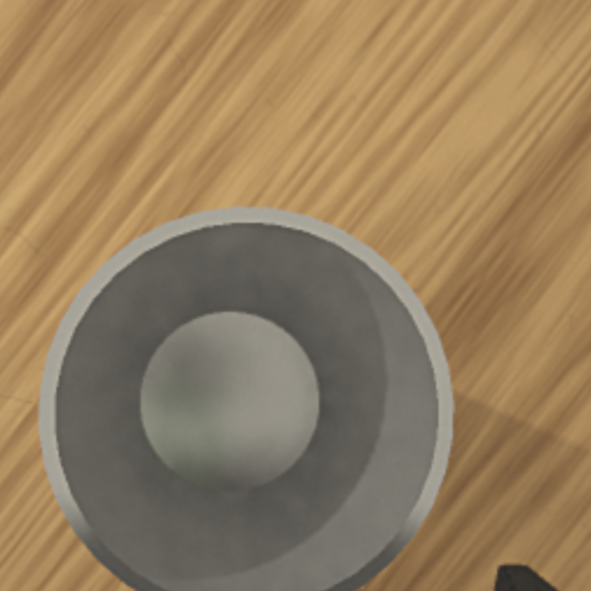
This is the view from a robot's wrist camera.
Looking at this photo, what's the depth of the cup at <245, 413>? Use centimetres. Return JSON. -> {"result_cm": 24.0}
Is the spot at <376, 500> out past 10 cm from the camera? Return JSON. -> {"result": true}
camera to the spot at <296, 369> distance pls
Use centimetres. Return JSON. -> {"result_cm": 24.3}
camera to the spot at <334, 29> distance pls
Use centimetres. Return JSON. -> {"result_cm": 25.7}
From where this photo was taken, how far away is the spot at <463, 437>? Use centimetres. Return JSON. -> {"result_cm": 25.1}
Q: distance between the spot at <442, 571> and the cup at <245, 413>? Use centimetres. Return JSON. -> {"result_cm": 7.5}
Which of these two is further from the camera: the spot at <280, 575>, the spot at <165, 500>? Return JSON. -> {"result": "spot at <165, 500>"}
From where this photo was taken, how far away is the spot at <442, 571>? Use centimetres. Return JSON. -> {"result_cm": 24.7}
